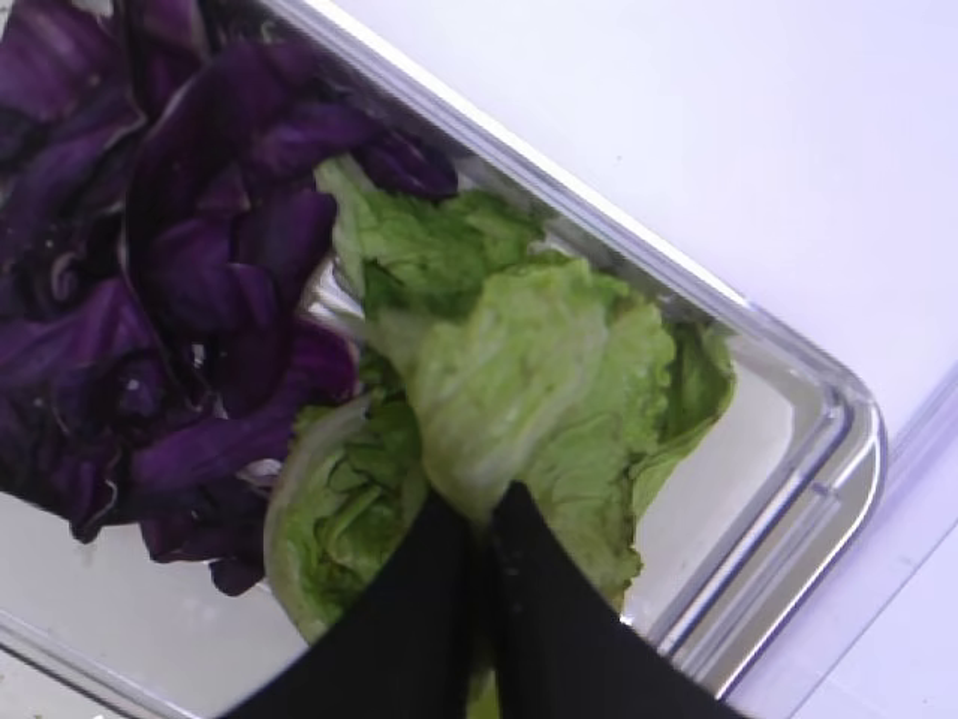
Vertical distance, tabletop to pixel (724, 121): 0 millimetres.
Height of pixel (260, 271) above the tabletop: 16 millimetres.
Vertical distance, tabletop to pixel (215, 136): 21 millimetres.
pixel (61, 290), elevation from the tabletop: 26 millimetres.
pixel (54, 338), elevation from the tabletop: 21 millimetres.
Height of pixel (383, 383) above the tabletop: 17 millimetres.
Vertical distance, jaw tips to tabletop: 72 millimetres.
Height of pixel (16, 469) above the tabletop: 17 millimetres.
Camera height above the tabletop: 182 millimetres.
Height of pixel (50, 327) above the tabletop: 21 millimetres.
